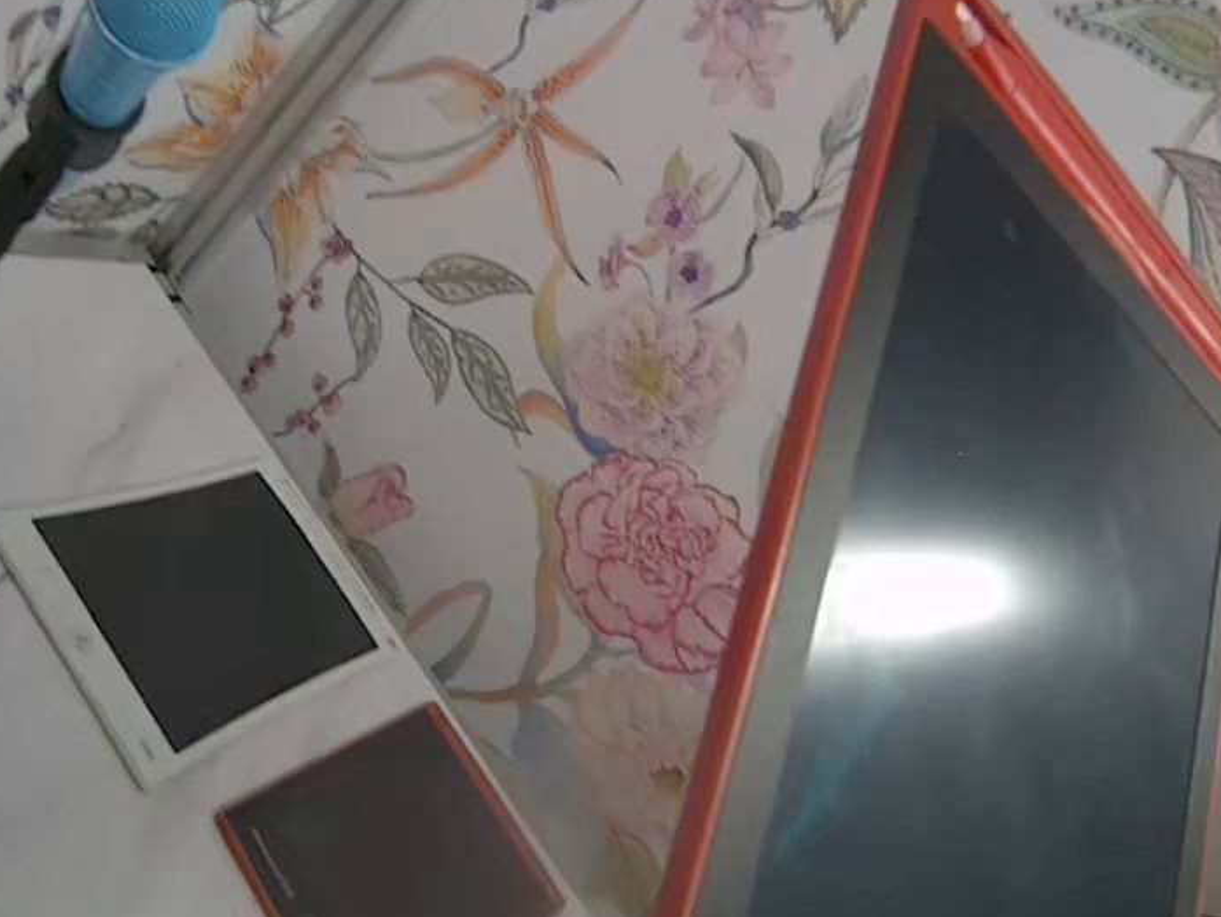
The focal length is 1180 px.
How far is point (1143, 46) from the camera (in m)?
0.677
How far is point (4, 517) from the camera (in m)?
0.597
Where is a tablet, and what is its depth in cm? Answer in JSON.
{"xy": [193, 595], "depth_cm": 66.0}
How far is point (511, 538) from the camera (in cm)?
85.2
